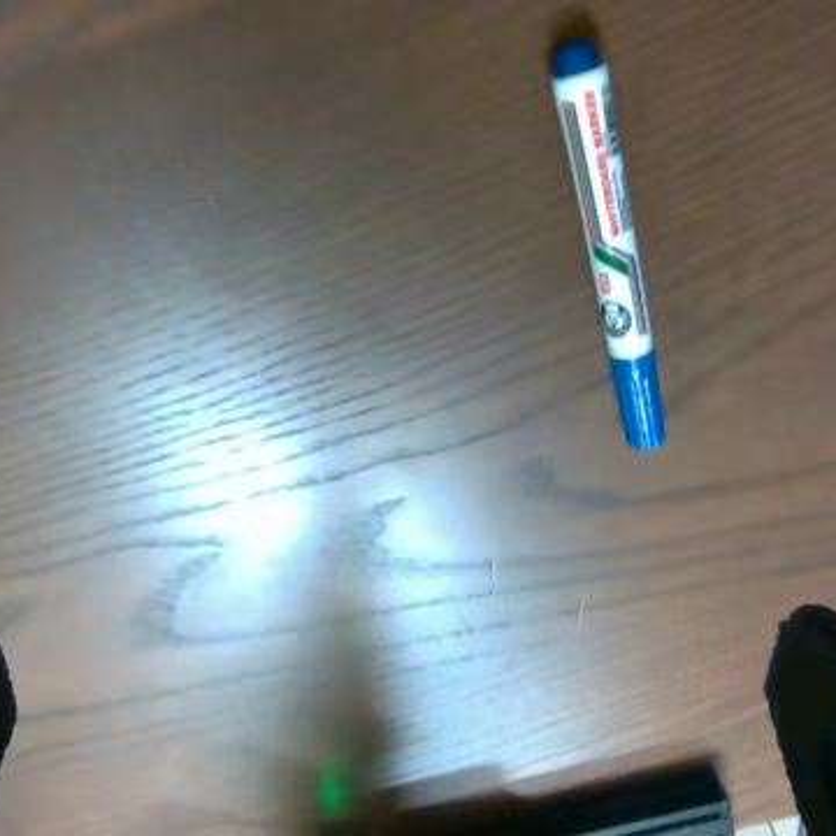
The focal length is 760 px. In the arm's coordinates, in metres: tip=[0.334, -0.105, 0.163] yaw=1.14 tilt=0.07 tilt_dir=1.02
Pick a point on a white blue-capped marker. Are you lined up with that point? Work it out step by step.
White blue-capped marker: at (581, 70)
Spot straight below the gripper: (329, 295)
Offset right in the image: about 0.072 m
Offset up in the image: about 0.071 m
Image right, in the arm's axes = (cos(yaw), sin(yaw)) = (cos(1.14), sin(1.14)) = (0.418, 0.909)
Image up, in the arm's axes = (-sin(yaw), cos(yaw)) = (-0.909, 0.418)
Move = offset right * image right + offset up * image up = 0.072 * (0.418, 0.909) + 0.071 * (-0.909, 0.418) = (-0.034, 0.095) m
New position = tip + move = (0.334, -0.105) + (-0.034, 0.095) = (0.300, -0.010) m
Distance to move = sqrt((-0.034)^2 + 0.095^2) = 0.101 m
Lined up (within 0.02 m)? 0.101 >= 0.02, so no
